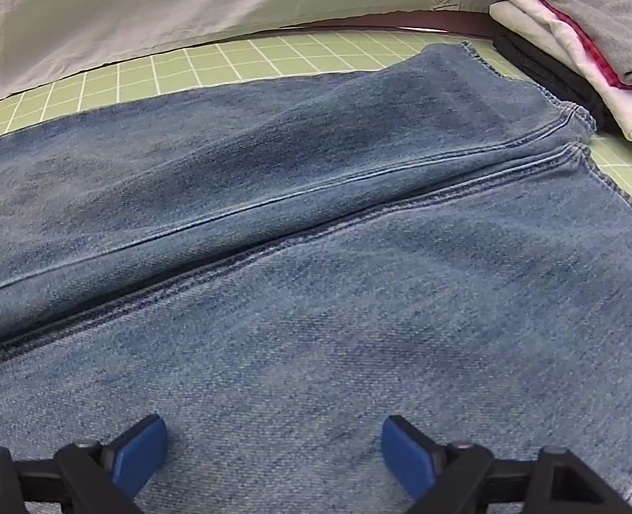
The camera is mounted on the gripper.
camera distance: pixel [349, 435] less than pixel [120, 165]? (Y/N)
Y
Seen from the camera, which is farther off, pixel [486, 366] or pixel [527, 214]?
Pixel [527, 214]
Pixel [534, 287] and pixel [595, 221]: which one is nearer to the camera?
Pixel [534, 287]
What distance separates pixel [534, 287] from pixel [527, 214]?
2.7 in
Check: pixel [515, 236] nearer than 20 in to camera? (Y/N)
Y
